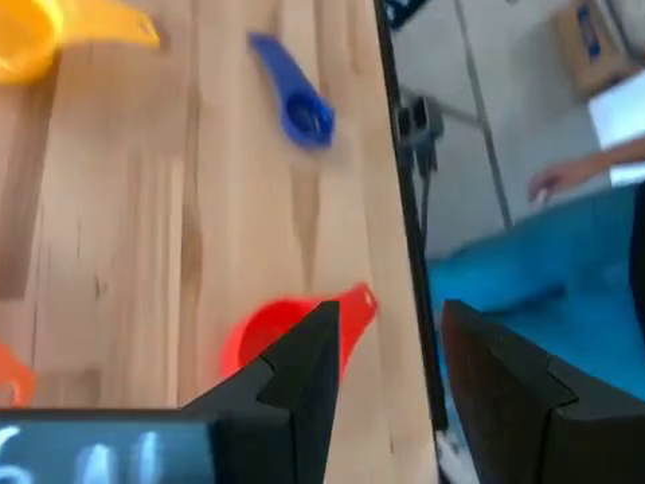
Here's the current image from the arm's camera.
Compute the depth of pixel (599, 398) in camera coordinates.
That's 5.8 cm.
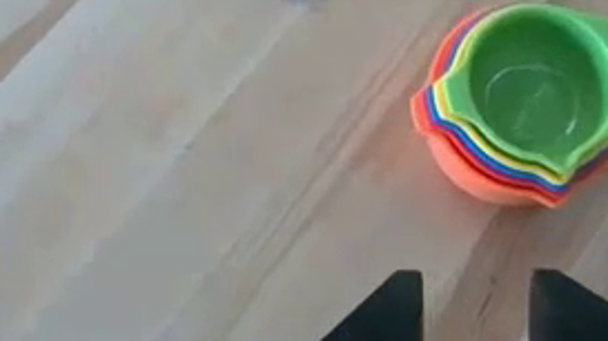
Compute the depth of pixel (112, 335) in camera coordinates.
That's 33.6 cm.
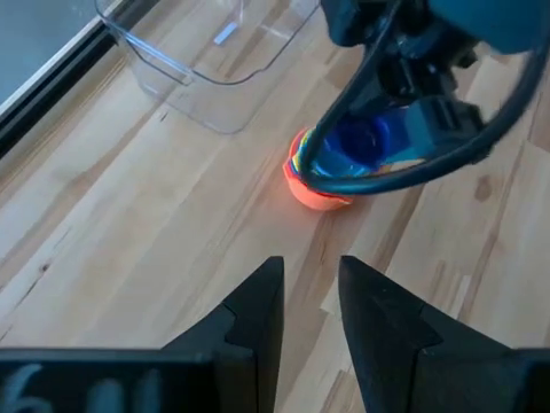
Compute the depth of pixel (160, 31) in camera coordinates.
That's 46.6 cm.
